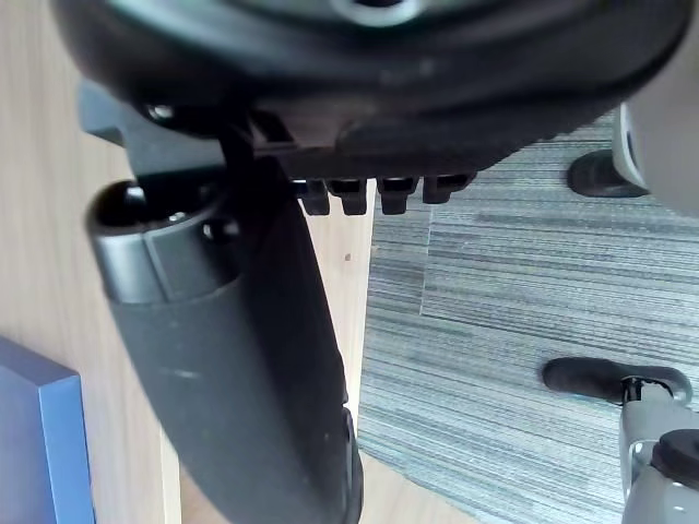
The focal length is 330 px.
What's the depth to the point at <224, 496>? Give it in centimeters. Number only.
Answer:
6.4
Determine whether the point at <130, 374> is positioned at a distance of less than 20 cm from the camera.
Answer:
No
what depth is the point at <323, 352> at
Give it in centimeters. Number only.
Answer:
7.3
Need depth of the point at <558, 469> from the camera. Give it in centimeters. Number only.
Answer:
57.5
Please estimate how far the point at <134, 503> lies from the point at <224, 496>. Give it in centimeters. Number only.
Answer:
37.8
